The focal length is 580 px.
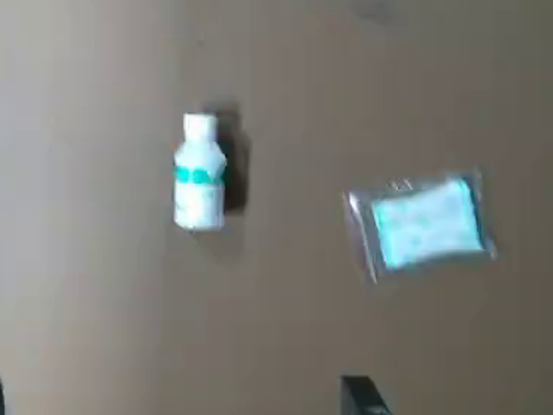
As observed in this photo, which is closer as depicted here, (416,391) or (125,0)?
(125,0)

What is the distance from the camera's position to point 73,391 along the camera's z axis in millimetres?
580

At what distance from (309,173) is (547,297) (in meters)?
0.258

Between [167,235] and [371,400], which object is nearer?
[371,400]

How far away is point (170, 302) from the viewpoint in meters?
0.564

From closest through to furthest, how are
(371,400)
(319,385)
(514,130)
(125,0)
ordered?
(371,400) → (125,0) → (514,130) → (319,385)

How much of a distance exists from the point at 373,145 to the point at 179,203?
0.185 metres

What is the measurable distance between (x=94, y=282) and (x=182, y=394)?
0.146 m

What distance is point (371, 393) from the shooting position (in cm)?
13.2

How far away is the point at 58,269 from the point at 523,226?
0.445 metres

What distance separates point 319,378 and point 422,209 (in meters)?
0.195

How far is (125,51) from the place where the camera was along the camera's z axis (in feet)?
1.666

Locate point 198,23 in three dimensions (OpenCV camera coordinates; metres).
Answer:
(-0.070, -0.165, 0.507)

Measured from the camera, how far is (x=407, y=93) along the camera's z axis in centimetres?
53.3

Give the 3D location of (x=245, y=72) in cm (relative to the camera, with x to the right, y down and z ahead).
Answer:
(-2.9, -12.3, 51.9)

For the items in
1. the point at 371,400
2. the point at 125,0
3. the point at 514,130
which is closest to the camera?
the point at 371,400

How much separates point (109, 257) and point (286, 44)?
0.262m

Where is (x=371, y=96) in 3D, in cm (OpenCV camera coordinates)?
(8.5, -10.1, 53.1)

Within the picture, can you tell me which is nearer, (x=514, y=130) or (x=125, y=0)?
(x=125, y=0)

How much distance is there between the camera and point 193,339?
0.574 metres

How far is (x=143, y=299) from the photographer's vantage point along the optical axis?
56.2cm

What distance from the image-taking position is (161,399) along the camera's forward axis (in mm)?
587

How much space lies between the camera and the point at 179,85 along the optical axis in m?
0.518
